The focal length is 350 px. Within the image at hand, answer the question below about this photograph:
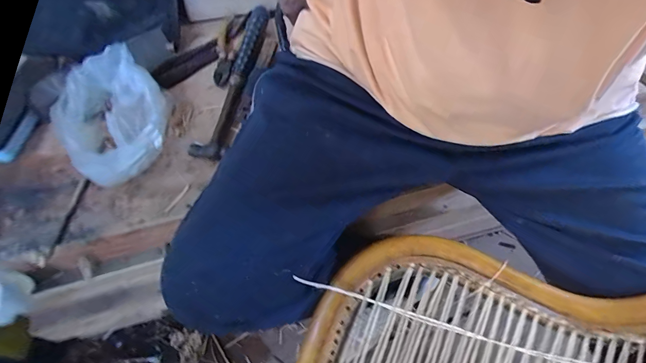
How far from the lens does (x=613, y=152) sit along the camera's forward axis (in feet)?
1.224

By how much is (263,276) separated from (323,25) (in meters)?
0.258

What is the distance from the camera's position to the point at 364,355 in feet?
1.285

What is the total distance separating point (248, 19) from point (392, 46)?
0.372m

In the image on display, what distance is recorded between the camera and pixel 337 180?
340 mm

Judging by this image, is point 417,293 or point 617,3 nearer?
point 617,3

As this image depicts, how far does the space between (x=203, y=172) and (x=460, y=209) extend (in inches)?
15.92

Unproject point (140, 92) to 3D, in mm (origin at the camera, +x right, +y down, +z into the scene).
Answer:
(-235, -114, 447)

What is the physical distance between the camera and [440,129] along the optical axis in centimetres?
31.5

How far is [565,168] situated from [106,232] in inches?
20.55

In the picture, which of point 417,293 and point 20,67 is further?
point 20,67

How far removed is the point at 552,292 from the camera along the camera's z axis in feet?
1.263

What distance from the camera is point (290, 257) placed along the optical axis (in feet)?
1.115

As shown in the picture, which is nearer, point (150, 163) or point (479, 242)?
point (150, 163)

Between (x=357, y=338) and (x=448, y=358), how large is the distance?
101 millimetres

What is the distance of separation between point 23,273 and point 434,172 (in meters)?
0.482

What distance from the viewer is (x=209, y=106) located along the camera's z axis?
0.506 m

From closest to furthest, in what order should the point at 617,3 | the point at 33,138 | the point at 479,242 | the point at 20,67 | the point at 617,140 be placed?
the point at 617,3 → the point at 617,140 → the point at 33,138 → the point at 20,67 → the point at 479,242

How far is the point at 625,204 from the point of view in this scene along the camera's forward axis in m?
0.384

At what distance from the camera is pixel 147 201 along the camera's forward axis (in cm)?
41.7

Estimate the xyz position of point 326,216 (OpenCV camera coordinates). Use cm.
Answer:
(0.3, 3.5, 34.7)

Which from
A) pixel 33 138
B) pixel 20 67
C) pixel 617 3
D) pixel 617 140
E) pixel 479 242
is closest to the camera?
pixel 617 3

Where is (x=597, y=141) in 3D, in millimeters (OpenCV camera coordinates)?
(298, -44, 371)
